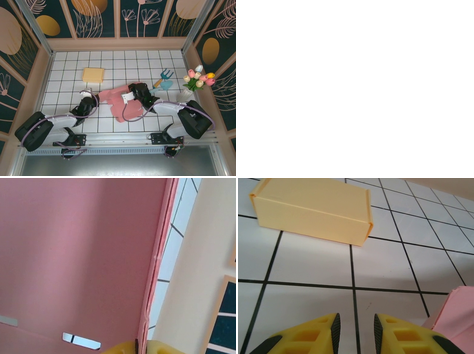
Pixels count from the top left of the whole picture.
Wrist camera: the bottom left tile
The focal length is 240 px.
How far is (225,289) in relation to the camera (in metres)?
0.496

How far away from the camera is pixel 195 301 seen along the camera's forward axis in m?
0.520

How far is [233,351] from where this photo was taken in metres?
0.477

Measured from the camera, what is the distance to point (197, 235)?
531 millimetres

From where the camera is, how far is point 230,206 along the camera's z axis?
0.508 meters

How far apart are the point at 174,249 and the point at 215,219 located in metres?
0.132

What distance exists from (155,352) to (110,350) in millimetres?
15

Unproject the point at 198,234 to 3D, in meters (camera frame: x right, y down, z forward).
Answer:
(0.181, -0.071, 0.531)

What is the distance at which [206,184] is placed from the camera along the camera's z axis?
528 mm

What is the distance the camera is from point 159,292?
0.470 meters

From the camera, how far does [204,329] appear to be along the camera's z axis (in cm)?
50.6

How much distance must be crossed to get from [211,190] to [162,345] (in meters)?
0.525

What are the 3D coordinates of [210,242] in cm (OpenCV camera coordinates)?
(20.4, -5.1, 51.8)

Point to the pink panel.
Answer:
(56, 223)
